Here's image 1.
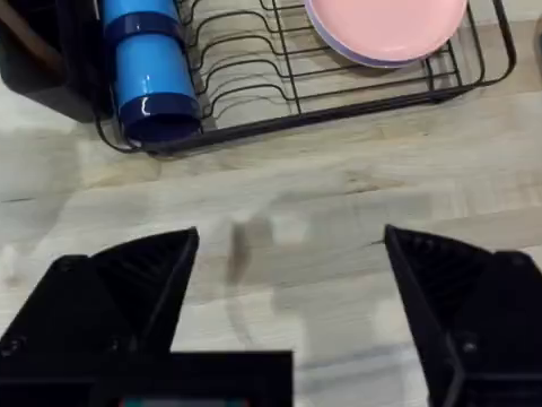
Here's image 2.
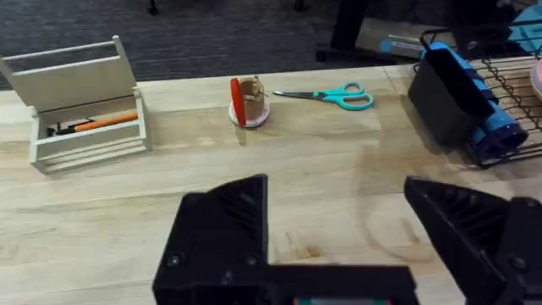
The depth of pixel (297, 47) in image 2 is 2057 mm.
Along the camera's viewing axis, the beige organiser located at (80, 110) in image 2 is 576 mm out.
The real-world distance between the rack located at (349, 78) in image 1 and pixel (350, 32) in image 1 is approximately 57 mm.
